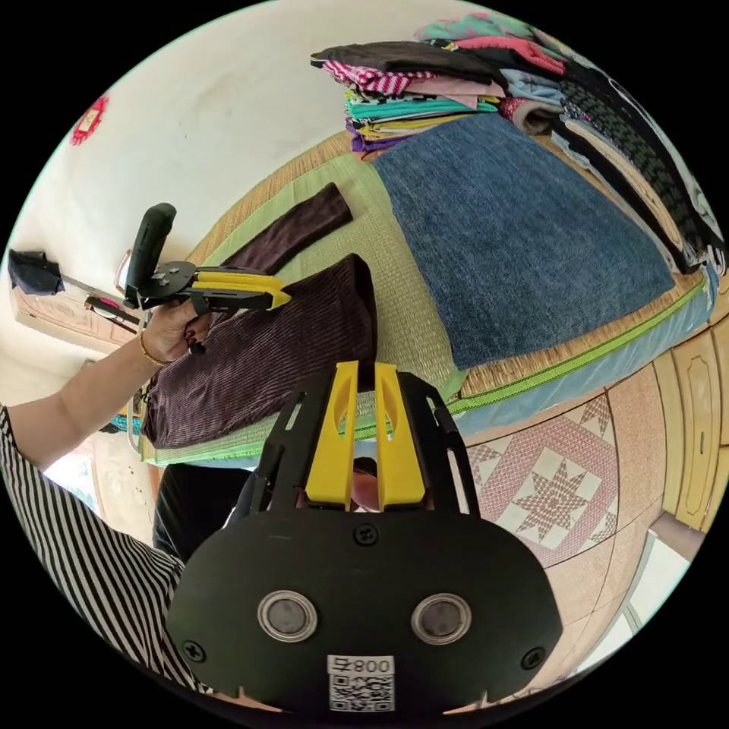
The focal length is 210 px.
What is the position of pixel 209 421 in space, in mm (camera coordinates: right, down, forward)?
(-314, 99, 353)

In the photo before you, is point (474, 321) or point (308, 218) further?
point (308, 218)

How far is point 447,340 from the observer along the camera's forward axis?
20.9 centimetres

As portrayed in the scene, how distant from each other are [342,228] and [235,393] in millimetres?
330

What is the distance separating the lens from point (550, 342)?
148 mm

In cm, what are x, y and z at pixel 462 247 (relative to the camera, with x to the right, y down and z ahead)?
(10.3, -13.1, 19.0)

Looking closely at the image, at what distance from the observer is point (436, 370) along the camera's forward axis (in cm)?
20.5

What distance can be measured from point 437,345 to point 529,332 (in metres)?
0.091

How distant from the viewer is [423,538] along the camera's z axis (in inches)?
1.70

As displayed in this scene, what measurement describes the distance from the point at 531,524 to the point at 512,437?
0.342 meters

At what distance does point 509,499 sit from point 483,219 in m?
0.779

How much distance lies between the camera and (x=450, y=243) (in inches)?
7.79

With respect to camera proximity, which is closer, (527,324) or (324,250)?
(527,324)

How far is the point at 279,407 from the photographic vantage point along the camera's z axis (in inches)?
10.20

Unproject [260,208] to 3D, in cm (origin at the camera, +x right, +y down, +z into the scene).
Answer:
(-31.9, -49.4, 48.5)

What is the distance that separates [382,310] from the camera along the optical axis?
9.63 inches

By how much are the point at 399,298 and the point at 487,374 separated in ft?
0.425

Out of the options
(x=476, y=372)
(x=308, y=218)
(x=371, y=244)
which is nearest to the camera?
(x=476, y=372)

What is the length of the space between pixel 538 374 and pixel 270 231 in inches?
21.69

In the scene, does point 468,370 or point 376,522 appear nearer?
point 376,522

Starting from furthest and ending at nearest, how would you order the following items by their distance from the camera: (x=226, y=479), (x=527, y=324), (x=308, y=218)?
(x=226, y=479) > (x=308, y=218) > (x=527, y=324)

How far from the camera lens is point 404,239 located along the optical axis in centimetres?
25.5

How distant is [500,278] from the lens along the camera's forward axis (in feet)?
0.556
